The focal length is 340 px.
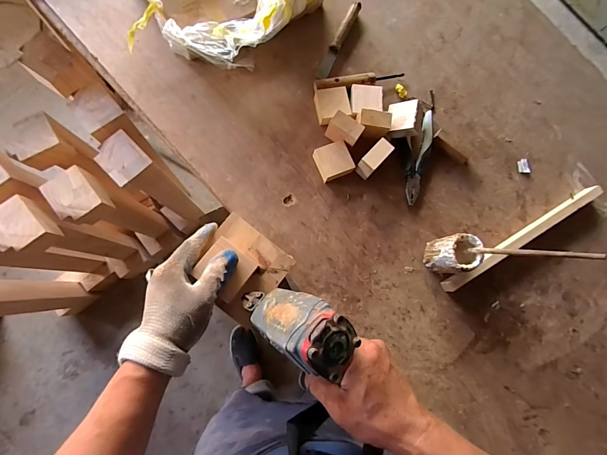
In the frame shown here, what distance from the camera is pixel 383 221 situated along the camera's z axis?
655 millimetres

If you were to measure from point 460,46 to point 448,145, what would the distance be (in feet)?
0.790

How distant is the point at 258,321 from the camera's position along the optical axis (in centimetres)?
34.6

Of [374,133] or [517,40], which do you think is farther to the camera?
[517,40]

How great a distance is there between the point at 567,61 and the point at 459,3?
25.4 centimetres

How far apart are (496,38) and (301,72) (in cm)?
43.0

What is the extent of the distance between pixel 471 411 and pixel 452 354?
102 mm

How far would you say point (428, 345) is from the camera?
620 mm

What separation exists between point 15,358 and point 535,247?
1604 millimetres

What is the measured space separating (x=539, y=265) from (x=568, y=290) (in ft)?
0.230

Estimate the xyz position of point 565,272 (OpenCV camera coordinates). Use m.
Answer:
(0.506, 0.087, 0.654)

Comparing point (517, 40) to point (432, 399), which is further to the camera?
point (517, 40)

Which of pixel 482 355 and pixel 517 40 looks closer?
pixel 482 355

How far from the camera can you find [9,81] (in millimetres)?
1323

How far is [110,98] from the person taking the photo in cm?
72.9

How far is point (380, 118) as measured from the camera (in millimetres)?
623

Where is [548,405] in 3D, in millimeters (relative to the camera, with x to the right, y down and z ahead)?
(444, 323, 614)

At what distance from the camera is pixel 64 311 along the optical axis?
1124mm

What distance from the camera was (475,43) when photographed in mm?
725

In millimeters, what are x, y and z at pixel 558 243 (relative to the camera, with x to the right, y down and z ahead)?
(487, 31, 646)

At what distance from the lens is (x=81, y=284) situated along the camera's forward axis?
3.711ft
